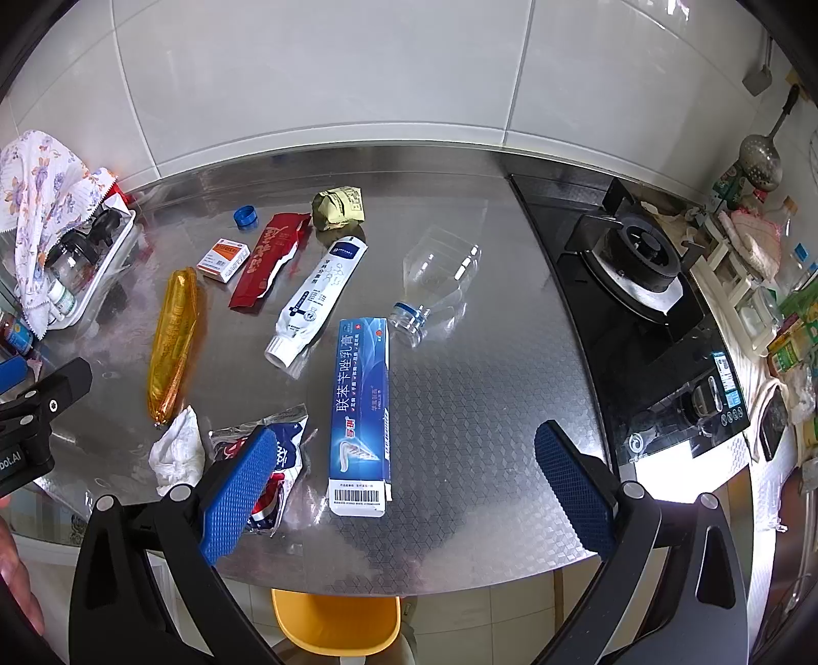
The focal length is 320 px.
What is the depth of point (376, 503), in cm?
18.7
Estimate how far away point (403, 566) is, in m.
0.186
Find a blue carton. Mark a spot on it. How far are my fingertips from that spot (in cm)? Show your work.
Where the fingertips would meet: pixel (410, 424), depth ≈ 12.9 cm
Blue carton: pixel (359, 490), depth ≈ 19.0 cm
Forward = object depth - fingertip depth = 19.0 - 12.9 = 6.1 cm
Right of the fingertips ≈ -3.4 cm
Down from the fingertips ≈ 6.5 cm
Distance = √(forward² + right² + down²) = √(6.1² + (-3.4)² + 6.5²) = 9.5 cm
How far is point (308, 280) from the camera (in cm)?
29.4
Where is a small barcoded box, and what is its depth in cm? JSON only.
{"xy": [220, 264], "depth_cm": 29.6}
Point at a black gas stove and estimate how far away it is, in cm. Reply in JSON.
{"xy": [660, 366], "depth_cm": 26.9}
